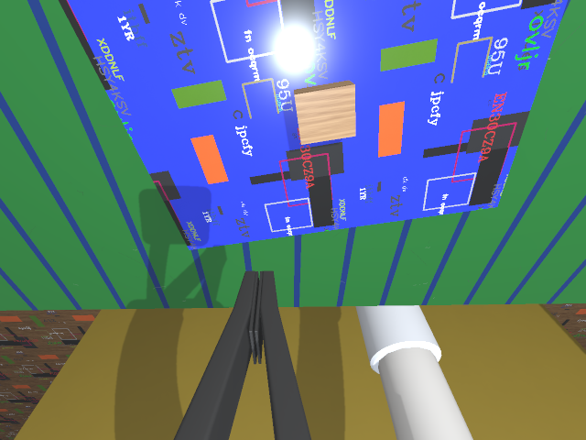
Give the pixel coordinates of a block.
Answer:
(326, 112)

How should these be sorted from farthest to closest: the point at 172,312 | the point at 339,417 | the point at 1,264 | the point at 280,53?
the point at 172,312 → the point at 339,417 → the point at 1,264 → the point at 280,53

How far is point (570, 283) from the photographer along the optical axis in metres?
0.285

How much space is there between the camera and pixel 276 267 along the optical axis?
263 millimetres

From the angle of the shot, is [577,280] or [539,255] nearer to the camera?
[539,255]

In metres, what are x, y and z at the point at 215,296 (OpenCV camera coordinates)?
(-0.084, 0.083, 0.287)

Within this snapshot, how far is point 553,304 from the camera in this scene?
1.339m

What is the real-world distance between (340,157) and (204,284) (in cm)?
19.3

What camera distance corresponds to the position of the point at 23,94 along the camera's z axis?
0.169 metres

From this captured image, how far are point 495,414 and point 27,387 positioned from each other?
8.527ft

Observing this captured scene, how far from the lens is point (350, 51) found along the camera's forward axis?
142 millimetres

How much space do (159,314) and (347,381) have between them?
453 millimetres

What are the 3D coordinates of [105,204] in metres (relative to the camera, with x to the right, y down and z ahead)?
(-0.155, -0.012, 0.217)

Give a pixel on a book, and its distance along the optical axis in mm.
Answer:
(242, 116), 160 mm

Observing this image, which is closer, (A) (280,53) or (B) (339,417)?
(A) (280,53)

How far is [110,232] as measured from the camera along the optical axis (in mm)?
234

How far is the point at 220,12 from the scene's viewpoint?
0.431 ft

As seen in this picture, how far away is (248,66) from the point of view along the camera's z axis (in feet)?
0.476

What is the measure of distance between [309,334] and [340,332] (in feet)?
0.234
